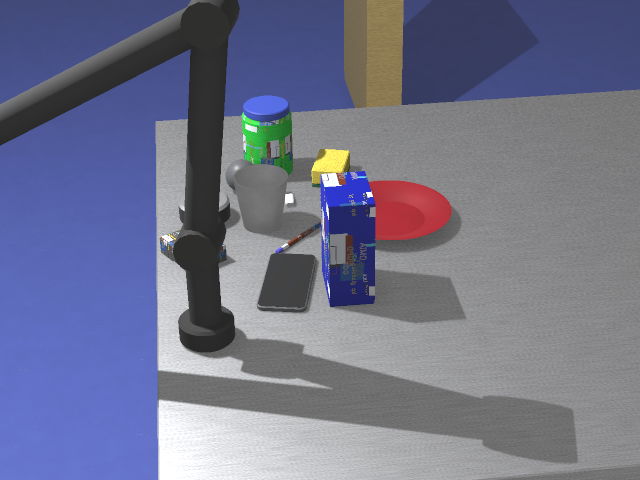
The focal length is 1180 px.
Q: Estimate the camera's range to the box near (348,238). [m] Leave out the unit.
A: 1.68
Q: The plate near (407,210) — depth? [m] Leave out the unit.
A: 1.98
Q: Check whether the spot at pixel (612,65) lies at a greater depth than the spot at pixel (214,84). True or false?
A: True
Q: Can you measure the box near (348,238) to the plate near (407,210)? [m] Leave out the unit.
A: 0.32
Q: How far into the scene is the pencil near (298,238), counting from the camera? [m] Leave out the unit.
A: 1.90
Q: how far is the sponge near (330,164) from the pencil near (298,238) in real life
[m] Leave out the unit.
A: 0.21
